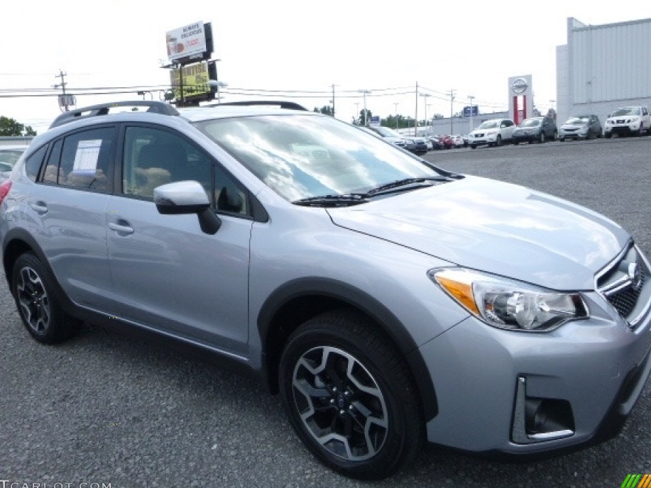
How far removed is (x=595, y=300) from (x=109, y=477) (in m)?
2.26

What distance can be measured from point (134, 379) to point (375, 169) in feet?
6.61

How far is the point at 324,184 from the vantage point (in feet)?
10.1

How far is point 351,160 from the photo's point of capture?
3.49 metres

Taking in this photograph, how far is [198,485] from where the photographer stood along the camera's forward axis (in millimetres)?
2679

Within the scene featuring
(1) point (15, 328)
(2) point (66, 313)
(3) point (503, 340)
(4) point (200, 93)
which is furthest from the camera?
(4) point (200, 93)

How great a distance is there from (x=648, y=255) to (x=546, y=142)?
1087 inches

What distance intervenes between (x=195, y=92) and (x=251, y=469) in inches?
2051

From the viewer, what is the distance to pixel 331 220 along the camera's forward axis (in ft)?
8.58

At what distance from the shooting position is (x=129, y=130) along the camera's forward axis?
367 centimetres

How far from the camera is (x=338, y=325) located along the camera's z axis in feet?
8.17

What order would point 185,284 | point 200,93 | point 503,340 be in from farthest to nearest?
1. point 200,93
2. point 185,284
3. point 503,340

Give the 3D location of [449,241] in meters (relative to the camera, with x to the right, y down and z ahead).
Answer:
(0.50, -0.01, 2.39)

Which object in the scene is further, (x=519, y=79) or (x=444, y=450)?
(x=519, y=79)

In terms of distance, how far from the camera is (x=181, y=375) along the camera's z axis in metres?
3.82

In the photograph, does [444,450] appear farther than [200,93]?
No

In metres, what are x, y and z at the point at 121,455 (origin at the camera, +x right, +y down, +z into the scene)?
(-1.00, 1.04, 2.96)

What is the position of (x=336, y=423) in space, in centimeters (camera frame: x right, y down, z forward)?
(5, 80, 266)

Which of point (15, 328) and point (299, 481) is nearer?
point (299, 481)

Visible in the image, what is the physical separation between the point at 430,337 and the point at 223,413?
1549mm

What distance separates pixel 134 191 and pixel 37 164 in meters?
1.42

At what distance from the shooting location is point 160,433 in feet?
10.3

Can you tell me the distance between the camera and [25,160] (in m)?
4.62
